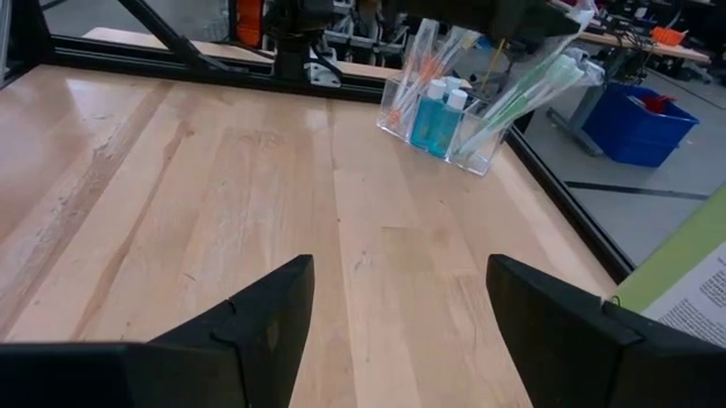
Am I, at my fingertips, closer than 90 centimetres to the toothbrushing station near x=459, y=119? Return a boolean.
true
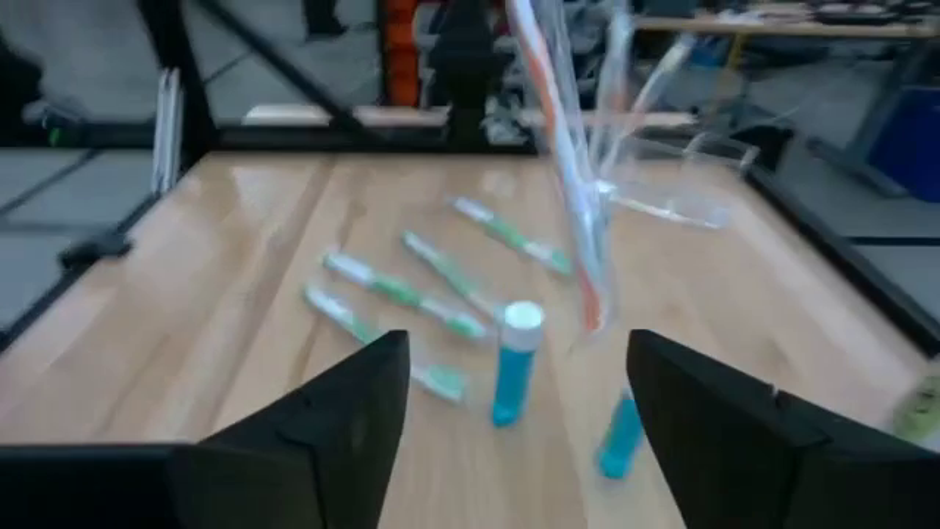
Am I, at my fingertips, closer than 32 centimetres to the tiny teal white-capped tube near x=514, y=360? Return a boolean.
true
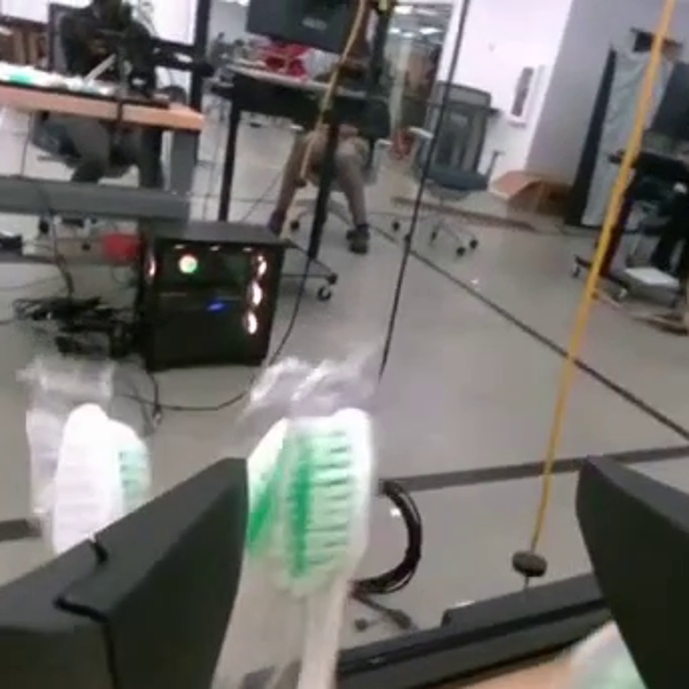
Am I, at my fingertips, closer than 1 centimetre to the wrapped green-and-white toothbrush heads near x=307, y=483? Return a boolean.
false
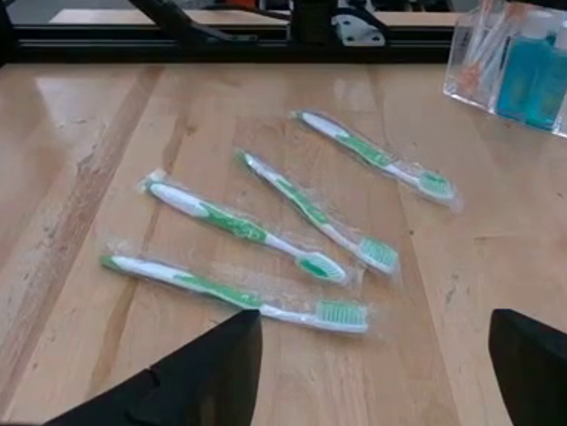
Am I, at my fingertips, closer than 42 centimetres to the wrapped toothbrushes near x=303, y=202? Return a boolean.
true
